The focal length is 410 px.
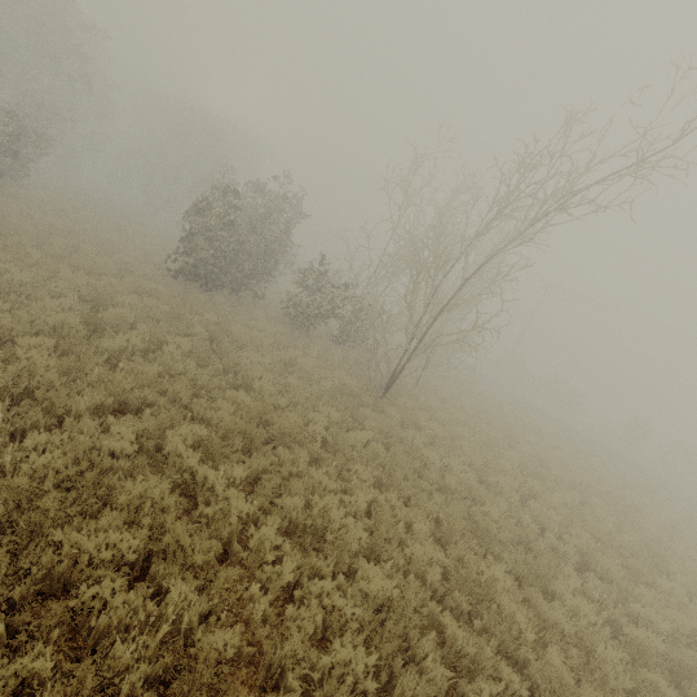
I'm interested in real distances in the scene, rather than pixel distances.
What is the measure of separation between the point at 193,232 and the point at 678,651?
19.9 m

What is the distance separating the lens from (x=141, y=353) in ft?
31.3

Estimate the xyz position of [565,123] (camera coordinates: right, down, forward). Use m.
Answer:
(7.30, -7.56, 13.52)

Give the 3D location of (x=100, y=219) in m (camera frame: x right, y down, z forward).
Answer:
(-15.55, -8.15, 25.80)

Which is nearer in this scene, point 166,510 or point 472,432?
point 166,510

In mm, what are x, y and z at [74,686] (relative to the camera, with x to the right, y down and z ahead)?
(-1982, 2439, 3117)

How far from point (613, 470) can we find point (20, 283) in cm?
2722

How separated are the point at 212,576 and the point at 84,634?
125cm

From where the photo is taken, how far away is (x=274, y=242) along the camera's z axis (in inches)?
845

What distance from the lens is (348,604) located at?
494cm

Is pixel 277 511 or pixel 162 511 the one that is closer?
pixel 162 511

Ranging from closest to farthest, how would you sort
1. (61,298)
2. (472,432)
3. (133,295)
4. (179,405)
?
1. (179,405)
2. (61,298)
3. (133,295)
4. (472,432)

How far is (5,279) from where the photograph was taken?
32.1 feet

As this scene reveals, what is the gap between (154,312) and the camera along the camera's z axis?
480 inches

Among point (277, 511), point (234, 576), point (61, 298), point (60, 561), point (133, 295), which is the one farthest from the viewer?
point (133, 295)

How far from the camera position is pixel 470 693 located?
437cm

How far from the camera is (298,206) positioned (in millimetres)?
26568

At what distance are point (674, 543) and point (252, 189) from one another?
26.1m

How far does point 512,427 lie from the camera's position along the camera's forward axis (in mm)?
21119

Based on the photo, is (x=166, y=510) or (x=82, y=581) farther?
(x=166, y=510)

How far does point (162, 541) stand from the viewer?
499 centimetres
